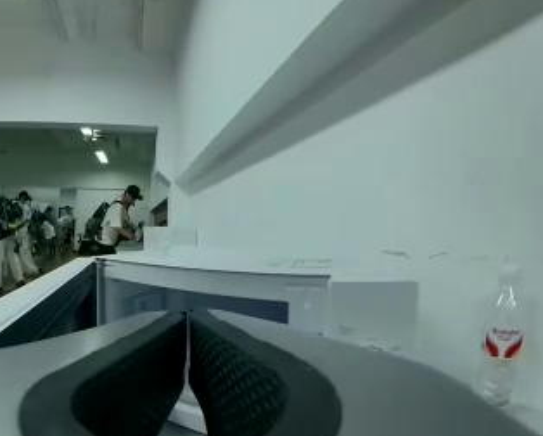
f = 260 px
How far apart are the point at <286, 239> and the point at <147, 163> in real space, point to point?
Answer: Close to 444.0cm.
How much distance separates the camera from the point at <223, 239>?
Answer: Estimated at 164.6cm.
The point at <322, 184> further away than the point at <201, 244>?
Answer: No
